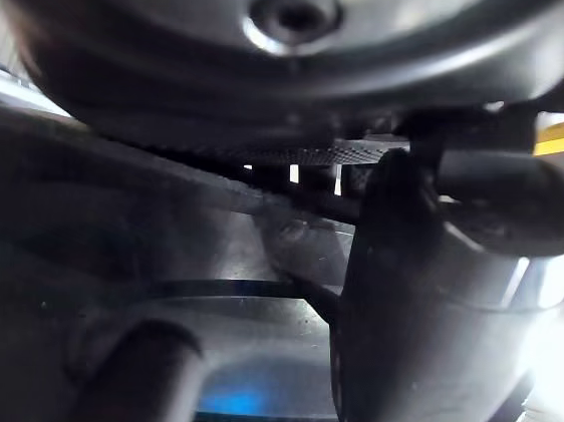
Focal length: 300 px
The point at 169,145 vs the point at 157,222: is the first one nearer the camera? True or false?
true
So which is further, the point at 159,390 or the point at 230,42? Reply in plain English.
I'd go with the point at 159,390.
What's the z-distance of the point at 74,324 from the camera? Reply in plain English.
Roughly 0.117 m from the viewpoint.
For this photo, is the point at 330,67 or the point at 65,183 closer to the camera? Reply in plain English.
It looks like the point at 330,67 is nearer.
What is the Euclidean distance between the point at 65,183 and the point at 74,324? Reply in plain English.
Roughly 0.068 m in a straight line.
